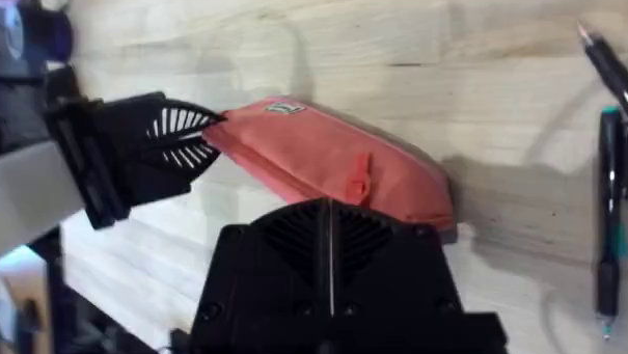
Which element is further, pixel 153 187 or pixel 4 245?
pixel 153 187

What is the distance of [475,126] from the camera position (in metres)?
0.277

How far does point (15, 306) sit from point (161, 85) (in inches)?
62.85

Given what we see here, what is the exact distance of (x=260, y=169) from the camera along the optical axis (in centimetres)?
29.7

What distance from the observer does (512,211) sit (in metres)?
0.269

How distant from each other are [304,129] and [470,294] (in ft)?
0.614

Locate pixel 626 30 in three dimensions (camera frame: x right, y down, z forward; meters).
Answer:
(0.182, -0.085, 0.216)

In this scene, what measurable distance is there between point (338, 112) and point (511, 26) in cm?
15.5

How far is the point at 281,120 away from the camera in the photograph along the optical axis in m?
0.322

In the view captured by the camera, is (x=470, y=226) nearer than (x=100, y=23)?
Yes

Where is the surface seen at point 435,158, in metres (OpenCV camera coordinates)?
(0.097, -0.015, 0.300)

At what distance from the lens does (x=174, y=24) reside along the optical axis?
50.1 cm

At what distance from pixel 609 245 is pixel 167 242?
0.541 m

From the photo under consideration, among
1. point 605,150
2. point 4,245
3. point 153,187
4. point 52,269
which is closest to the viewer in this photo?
point 605,150

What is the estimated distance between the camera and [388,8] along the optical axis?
1.011ft

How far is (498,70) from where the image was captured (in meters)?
0.262

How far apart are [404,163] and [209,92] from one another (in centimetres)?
29.2

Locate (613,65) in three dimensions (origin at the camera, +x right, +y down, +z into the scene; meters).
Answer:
(0.175, -0.065, 0.216)

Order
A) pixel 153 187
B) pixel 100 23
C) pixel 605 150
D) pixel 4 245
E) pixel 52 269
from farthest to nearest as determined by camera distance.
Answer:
pixel 52 269
pixel 100 23
pixel 153 187
pixel 4 245
pixel 605 150

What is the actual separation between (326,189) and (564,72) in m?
0.173

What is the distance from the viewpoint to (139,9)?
1.805 feet

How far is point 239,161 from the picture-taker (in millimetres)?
310

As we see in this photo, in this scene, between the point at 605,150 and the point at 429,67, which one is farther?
the point at 429,67
